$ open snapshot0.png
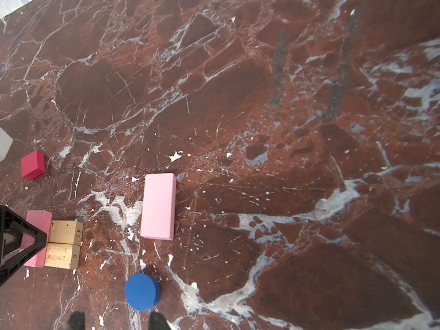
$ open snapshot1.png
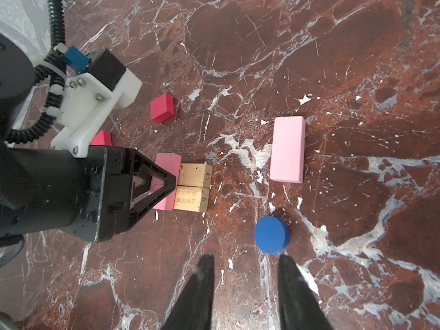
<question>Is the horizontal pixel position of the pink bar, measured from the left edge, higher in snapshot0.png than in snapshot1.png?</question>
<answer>No.</answer>
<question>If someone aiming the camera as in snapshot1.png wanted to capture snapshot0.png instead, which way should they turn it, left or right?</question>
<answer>Right.</answer>
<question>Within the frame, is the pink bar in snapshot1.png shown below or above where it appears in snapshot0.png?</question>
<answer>Above.</answer>
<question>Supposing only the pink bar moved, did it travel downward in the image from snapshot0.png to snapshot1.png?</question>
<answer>No.</answer>
